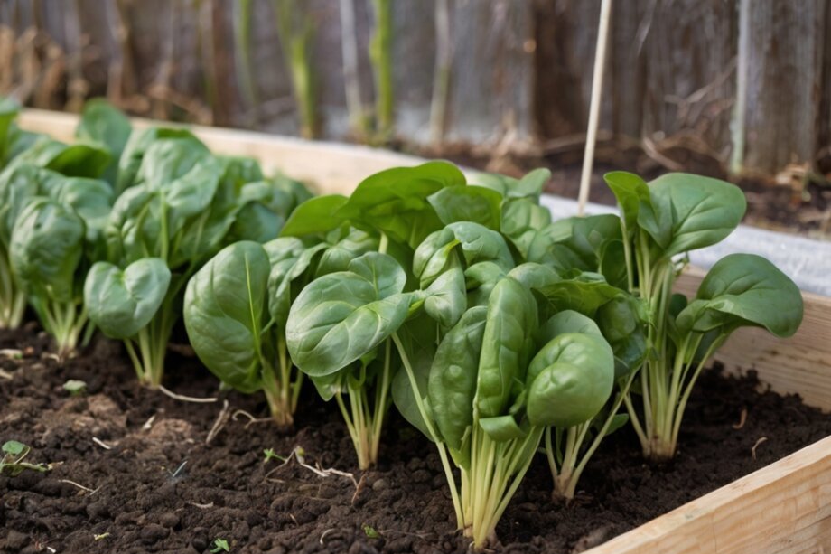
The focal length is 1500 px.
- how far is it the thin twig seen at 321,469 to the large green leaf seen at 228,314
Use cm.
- 12.8 centimeters
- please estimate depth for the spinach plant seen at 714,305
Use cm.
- 98.3 centimeters
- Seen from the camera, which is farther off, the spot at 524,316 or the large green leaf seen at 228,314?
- The large green leaf seen at 228,314
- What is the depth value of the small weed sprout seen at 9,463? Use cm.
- 105.1 centimeters
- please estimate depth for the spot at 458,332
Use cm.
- 92.7 centimeters
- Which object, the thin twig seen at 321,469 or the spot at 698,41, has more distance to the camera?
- The spot at 698,41
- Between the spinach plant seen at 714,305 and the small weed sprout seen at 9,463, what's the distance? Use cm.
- 49.5 centimeters
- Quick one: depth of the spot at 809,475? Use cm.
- 95.0 centimeters
